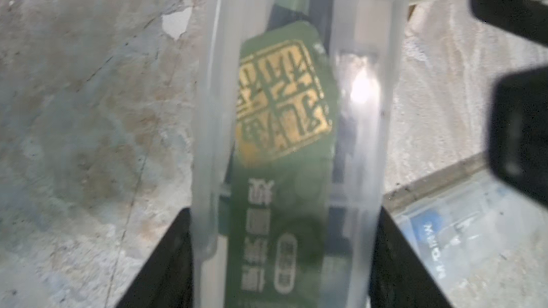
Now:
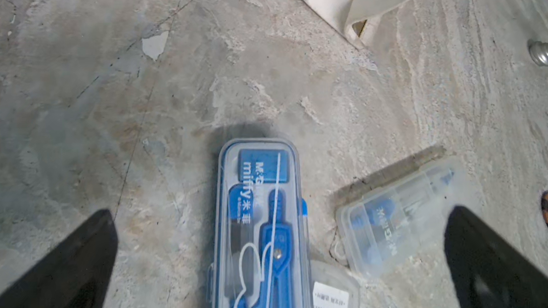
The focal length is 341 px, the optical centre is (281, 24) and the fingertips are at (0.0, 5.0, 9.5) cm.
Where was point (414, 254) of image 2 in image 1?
[463, 276]
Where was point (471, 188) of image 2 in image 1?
[530, 205]
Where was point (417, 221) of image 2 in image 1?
[469, 240]
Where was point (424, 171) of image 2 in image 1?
[478, 181]
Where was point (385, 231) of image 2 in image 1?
[433, 251]
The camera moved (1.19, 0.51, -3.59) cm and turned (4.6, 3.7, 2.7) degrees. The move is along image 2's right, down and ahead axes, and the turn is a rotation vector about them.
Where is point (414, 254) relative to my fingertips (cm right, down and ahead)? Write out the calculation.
In image 1: (463, 276)
Lens distortion: small
Without the rotation = (463, 276) rotated by (-4.6, -3.7, -2.7) degrees = (459, 302)
Parallax in y = 302 − 254 = 48 px
Pixels from centre = 302 − 24 = 278 px
Depth = (focal length × move down − pixels from centre × move ahead) ÷ parallax = (341 × 0.51 − 278 × (-3.59)) ÷ 48 = (173.91 − (-998.02)) ÷ 48 = 1171.93 ÷ 48 = 24.4 cm
Right of the camera ≈ 9.5 cm
Down from the camera ≈ 15.4 cm
From the fingertips = (right, down, depth) − fingertips = (9.5, 15.4, 24.4) − (0.0, 5.0, 9.5) = (9.5, 10.4, 14.9) cm
Between the fingers? no
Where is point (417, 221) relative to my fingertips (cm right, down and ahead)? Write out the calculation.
In image 1: (469, 240)
Lens distortion: small
Without the rotation = (469, 240) rotated by (-4.6, -3.7, -2.7) degrees = (461, 263)
Parallax in x = 461 − 417 = 44 px
Pixels from centre = 461 − 281 = 180 px
Depth = (focal length × move right − pixels from centre × move ahead) ÷ parallax = (341 × 1.19 − 180 × (-3.59)) ÷ 44 = (405.79 − (-646.2)) ÷ 44 = 1051.99 ÷ 44 = 23.9 cm
Right of the camera ≈ 9.6 cm
Down from the camera ≈ 12.9 cm
From the fingertips = (right, down, depth) − fingertips = (9.6, 12.9, 23.9) − (0.0, 5.0, 9.5) = (9.6, 7.9, 14.4) cm
Between the fingers? no
